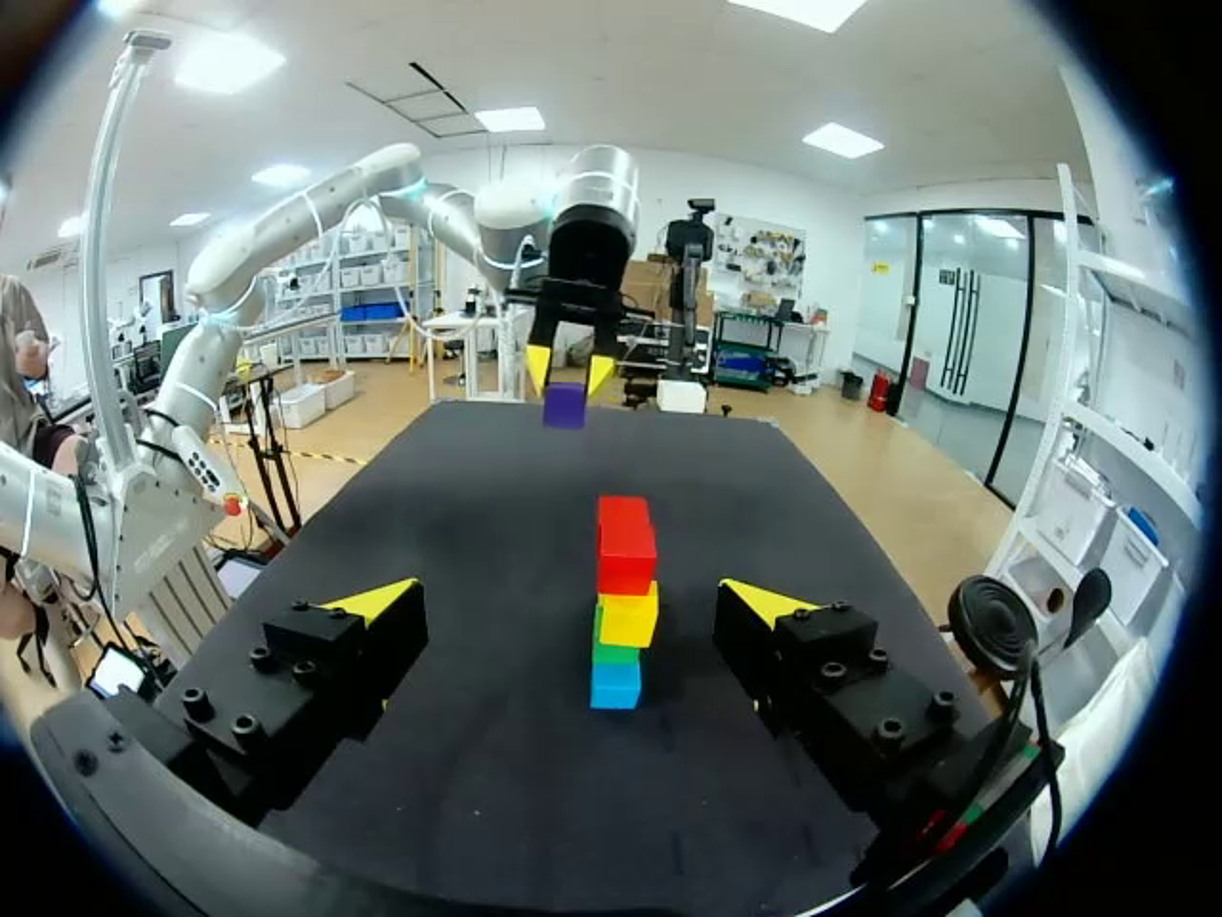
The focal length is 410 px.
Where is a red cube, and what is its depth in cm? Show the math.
Position in the image: (625, 530)
Opposite edges: (598, 546), (655, 546)
Apparent size = 655 − 598 = 57 px
Physical size ≈ 3.2 cm
Distance = focal length × physical size ÷ apparent size = 410 × 3.2 ÷ 57 = 23.0 cm
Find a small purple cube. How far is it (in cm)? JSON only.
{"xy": [562, 396], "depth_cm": 29.6}
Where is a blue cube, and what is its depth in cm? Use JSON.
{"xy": [617, 679], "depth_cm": 22.3}
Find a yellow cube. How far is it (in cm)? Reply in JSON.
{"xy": [631, 616], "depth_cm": 20.8}
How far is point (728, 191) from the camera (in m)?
3.720
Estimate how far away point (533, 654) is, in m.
0.270
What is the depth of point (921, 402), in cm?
310.9
